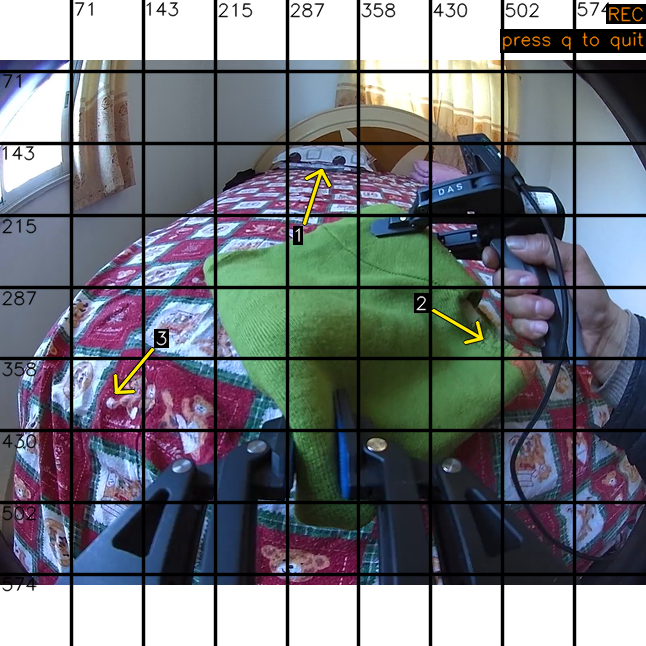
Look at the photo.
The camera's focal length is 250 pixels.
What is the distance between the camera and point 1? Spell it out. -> one thousand two hundred twenty-one millimetres
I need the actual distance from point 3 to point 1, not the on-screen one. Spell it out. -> one thousand four hundred ninety-one millimetres
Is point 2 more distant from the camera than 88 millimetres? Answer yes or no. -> yes
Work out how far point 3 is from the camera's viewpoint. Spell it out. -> one hundred sixty-one millimetres
